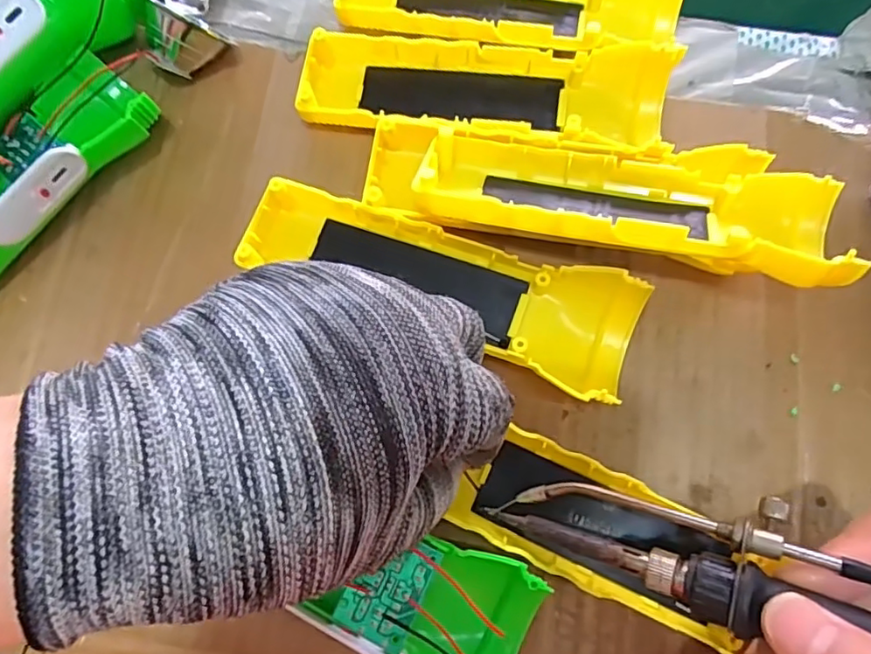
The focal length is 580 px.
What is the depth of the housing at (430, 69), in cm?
26.3
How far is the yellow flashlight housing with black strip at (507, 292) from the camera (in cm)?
23.9
